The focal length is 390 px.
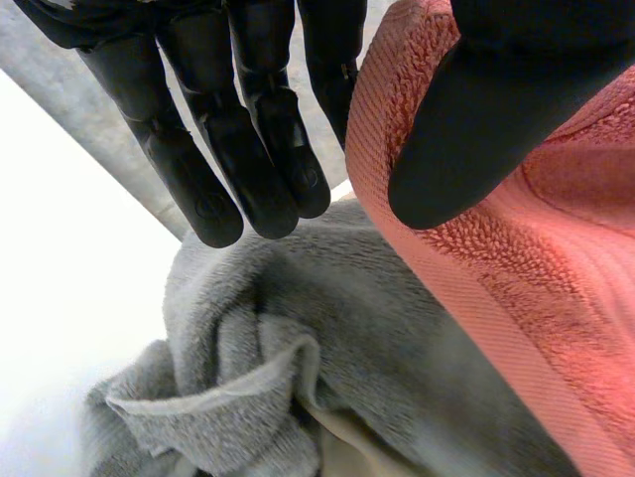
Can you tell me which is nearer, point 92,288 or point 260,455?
point 260,455

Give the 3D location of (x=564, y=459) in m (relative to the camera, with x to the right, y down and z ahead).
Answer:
(0.109, 0.097, 0.172)

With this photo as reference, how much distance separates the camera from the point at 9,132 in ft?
1.502

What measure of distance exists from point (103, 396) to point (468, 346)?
0.231 meters

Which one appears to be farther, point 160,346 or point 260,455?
point 160,346

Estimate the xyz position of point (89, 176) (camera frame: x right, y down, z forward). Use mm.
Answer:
(-309, -88, 522)

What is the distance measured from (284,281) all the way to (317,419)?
0.253 ft

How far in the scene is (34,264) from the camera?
1.387 feet

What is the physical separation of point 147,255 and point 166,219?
0.079 meters

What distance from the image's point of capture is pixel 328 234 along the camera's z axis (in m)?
0.192

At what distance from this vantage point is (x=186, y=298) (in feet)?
0.666

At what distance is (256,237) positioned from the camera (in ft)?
0.627

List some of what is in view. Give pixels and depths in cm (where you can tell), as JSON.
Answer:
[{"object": "towel", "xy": [516, 279]}, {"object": "fluffy grey cloth", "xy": [299, 329], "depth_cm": 19.8}]

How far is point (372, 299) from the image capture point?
0.662 ft

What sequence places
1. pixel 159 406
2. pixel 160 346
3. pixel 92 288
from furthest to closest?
pixel 92 288 > pixel 160 346 > pixel 159 406

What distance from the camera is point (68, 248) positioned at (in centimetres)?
45.8

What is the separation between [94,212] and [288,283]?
410mm

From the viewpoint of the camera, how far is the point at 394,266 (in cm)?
19.6
